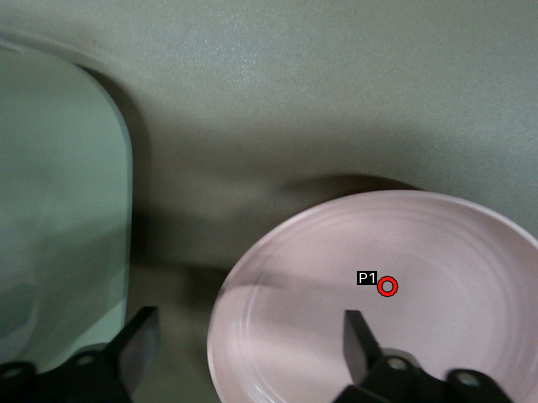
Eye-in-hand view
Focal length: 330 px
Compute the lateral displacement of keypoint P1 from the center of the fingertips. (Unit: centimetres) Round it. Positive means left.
-8
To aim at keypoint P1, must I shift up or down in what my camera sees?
up
